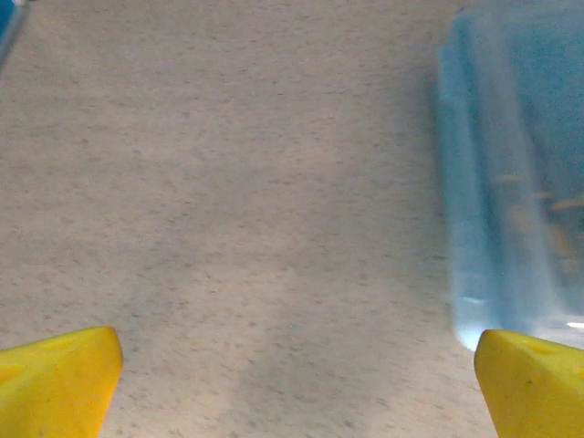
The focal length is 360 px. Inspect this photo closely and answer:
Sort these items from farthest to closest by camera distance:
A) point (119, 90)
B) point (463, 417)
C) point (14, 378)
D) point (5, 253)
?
point (119, 90) > point (5, 253) > point (463, 417) > point (14, 378)

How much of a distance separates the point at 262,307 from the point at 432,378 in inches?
5.27

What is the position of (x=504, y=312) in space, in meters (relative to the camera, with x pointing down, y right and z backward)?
(0.055, 0.124, -0.206)

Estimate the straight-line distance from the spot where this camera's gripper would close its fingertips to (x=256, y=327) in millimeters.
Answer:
188

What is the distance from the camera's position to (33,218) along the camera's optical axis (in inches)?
12.55

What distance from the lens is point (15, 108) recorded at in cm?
36.9

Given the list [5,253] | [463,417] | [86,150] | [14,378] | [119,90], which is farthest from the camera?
[119,90]

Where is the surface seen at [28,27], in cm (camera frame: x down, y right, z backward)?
(-22.5, -31.1, -41.6)

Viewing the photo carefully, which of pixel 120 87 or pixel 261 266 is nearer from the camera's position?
pixel 261 266

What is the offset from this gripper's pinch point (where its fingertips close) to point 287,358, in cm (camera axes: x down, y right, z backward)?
(6.9, -0.4, -16.9)

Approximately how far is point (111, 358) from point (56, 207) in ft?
0.95

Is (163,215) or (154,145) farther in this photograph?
(154,145)

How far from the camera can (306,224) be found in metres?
0.30

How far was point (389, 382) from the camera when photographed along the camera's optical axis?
0.25 m

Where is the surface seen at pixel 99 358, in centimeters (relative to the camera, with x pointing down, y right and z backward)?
(3.4, -4.6, -8.4)

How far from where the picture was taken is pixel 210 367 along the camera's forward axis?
26.3 centimetres

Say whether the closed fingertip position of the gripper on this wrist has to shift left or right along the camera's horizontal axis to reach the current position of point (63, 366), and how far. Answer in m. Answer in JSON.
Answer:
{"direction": "left", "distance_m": 0.049}

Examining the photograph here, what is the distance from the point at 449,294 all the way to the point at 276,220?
5.92 inches

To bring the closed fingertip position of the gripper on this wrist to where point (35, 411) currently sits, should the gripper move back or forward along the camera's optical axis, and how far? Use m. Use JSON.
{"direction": "back", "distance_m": 0.028}

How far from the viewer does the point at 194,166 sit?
33.0 cm

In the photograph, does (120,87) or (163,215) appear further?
(120,87)

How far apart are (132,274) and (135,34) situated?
0.28 metres

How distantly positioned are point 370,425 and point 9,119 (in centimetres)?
44.2

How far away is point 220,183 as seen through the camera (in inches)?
12.64

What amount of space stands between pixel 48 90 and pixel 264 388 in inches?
14.72

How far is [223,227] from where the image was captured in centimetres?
30.5

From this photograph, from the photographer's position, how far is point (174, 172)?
0.33 meters
